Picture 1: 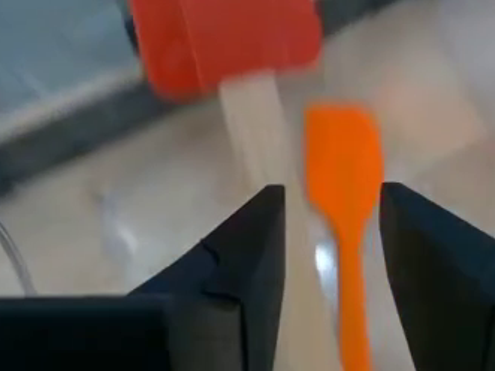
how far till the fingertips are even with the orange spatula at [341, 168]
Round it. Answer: 12 cm
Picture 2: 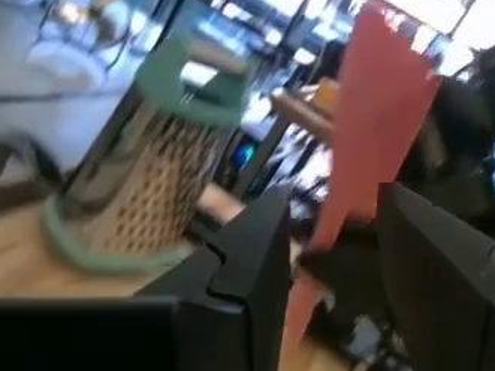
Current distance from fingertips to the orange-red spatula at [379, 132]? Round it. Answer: 3 cm
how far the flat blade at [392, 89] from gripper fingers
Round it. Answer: 4 cm
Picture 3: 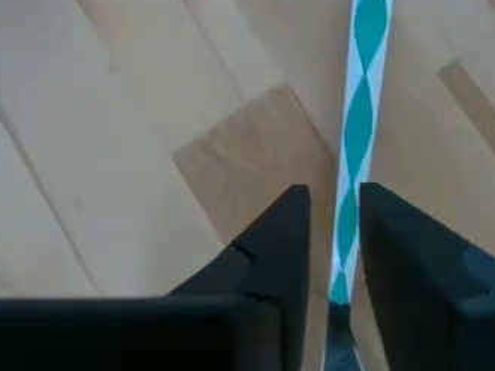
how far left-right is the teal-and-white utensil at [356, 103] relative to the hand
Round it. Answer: Right by 1 cm
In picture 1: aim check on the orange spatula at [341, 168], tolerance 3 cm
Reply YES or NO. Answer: NO
